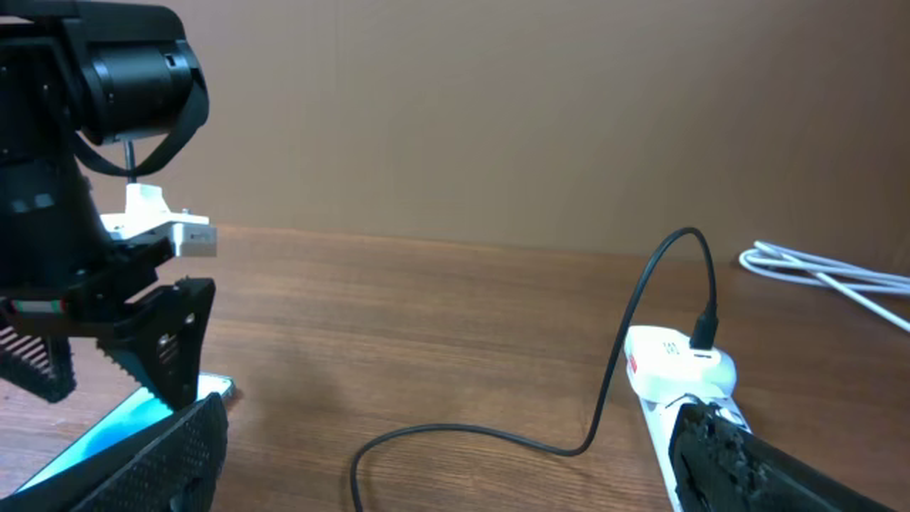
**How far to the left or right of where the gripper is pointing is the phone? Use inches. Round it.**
left 9

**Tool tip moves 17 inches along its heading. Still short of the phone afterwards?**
nope

